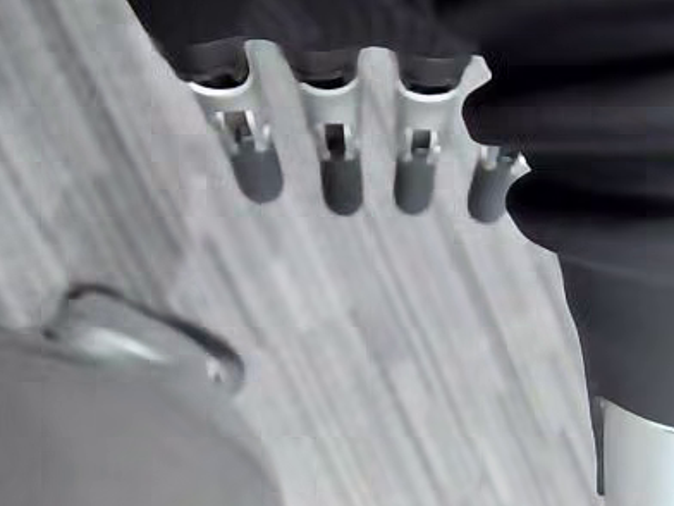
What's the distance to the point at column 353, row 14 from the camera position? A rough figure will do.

~115 millimetres

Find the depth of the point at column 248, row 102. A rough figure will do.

~179 millimetres

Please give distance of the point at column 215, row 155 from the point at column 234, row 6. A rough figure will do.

~516 millimetres

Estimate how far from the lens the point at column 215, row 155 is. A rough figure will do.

~627 millimetres

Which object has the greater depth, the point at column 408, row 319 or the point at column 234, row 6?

The point at column 408, row 319

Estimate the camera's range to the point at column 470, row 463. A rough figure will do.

~654 millimetres

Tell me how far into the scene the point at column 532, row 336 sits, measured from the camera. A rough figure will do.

~694 millimetres

